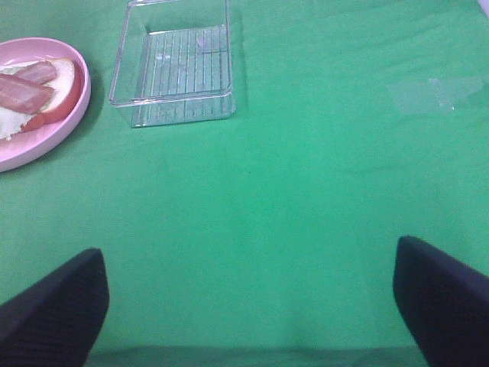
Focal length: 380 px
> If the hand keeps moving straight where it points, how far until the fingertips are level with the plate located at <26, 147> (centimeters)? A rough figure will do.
31 centimetres more.
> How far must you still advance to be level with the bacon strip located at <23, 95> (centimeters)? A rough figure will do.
The bacon strip located at <23, 95>: 34 centimetres.
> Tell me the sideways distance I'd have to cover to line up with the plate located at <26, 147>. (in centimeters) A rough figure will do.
Approximately 24 centimetres left.
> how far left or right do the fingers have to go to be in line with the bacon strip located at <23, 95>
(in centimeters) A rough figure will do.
24 centimetres left or so.
